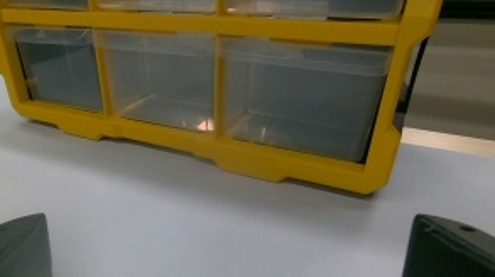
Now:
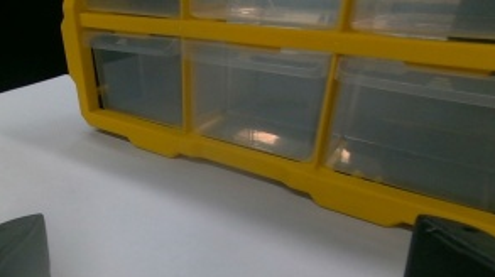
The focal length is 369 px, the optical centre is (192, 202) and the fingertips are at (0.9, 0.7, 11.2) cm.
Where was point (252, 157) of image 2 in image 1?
[164, 133]
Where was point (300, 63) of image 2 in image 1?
[191, 45]
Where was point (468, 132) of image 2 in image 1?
[326, 95]
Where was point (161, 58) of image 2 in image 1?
[78, 48]
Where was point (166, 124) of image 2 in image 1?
[91, 110]
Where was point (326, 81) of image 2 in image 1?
[214, 59]
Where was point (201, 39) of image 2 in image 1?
[110, 28]
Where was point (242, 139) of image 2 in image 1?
[156, 118]
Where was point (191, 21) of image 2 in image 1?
[99, 12]
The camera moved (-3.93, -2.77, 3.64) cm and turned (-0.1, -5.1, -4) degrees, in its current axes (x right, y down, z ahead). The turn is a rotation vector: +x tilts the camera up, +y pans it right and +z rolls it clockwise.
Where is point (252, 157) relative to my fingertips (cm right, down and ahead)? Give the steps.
In image 1: (164, 133)
Lens distortion: small
With the camera's turn undone = (164, 133) rotated by (0.1, 5.1, 4) degrees = (202, 132)
Parallax in x = 202 - 252 = -50 px
Pixels from centre = 202 - 192 = 10 px
Depth = (focal length * move right - pixels from centre * move ahead) / parallax = (369 * (-3.93) - 10 * 3.64) / (-50) = (-1450.17 - 36.4) / (-50) = -1486.57 / (-50) = 29.7 cm
Right of the camera = (x - centre x) * depth / focal length = (252 - 192) * 29.7 / 369 = 4.8 cm
Down from the camera = (y - centre y) * depth / focal length = (157 - 202) * 29.7 / 369 = -3.6 cm
From the fingertips = (right, down, depth) - fingertips = (4.8, -3.6, 29.7) - (0.9, 0.7, 11.2) = (3.9, -4.3, 18.5) cm
Between the fingers? no
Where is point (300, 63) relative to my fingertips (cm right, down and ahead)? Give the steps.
In image 1: (191, 45)
Lens distortion: small
With the camera's turn undone = (191, 45) rotated by (0.1, 5.1, 4) degrees = (235, 45)
Parallax in x = 235 - 300 = -65 px
Pixels from centre = 235 - 192 = 43 px
Depth = (focal length * move right - pixels from centre * move ahead) / parallax = (369 * (-3.93) - 43 * 3.64) / (-65) = (-1450.17 - 156.52) / (-65) = -1606.69 / (-65) = 24.7 cm
Right of the camera = (x - centre x) * depth / focal length = (300 - 192) * 24.7 / 369 = 7.2 cm
Down from the camera = (y - centre y) * depth / focal length = (63 - 202) * 24.7 / 369 = -9.3 cm
From the fingertips = (right, down, depth) - fingertips = (7.2, -9.3, 24.7) - (0.9, 0.7, 11.2) = (6.3, -10.0, 13.5) cm
Between the fingers? no
